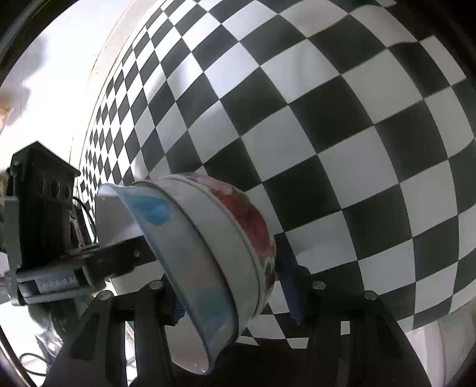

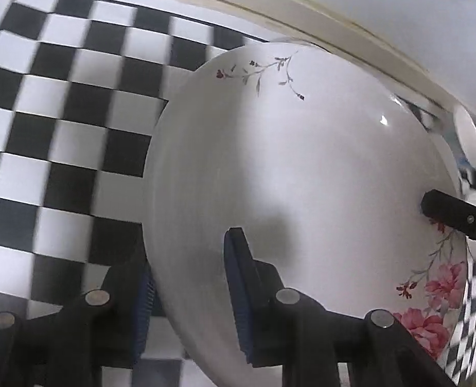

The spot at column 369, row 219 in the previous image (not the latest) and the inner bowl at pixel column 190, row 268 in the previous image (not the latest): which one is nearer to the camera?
the inner bowl at pixel column 190, row 268 in the previous image (not the latest)

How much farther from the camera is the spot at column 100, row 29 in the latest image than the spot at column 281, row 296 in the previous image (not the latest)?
126 millimeters

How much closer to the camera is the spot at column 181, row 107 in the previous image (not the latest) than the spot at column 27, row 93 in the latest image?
69 millimeters

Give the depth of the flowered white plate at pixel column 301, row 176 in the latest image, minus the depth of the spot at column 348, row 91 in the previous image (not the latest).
95 millimeters

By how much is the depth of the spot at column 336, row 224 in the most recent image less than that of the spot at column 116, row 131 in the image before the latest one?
60 millimeters

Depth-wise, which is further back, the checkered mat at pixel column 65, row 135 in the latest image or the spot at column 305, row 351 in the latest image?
the checkered mat at pixel column 65, row 135 in the latest image

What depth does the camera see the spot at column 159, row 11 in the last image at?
306 millimeters

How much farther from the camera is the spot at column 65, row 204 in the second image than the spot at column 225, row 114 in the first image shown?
99 millimeters

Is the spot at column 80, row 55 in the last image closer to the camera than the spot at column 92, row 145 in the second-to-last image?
yep

